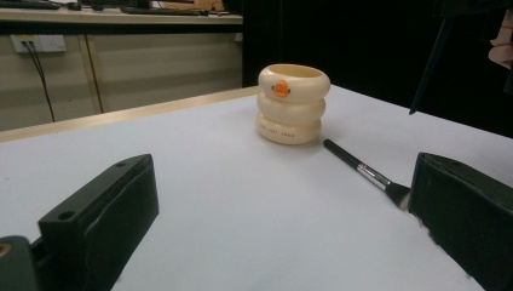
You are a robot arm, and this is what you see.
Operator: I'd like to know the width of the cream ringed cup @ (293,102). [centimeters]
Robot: Around 9.6 cm.
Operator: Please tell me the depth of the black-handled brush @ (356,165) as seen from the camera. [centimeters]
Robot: Around 33.5 cm.
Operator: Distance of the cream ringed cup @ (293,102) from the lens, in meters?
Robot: Around 0.349 m.
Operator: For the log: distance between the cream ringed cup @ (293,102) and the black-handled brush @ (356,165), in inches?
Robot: Around 4.5 in.
